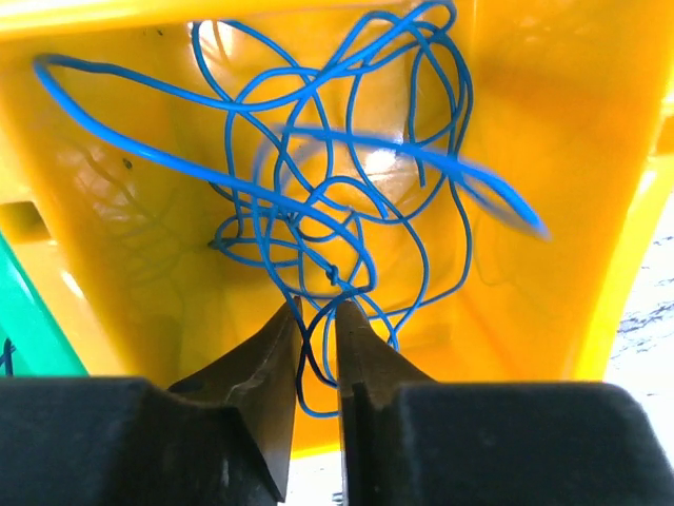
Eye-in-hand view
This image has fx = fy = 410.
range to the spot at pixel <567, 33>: 8.5 centimetres
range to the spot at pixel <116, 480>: 3.2 centimetres
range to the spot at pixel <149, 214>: 9.8 centimetres
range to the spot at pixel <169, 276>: 10.7 centimetres
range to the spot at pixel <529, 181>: 11.2 centimetres
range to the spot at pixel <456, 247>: 16.9 centimetres
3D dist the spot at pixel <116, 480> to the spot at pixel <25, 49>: 6.3 centimetres
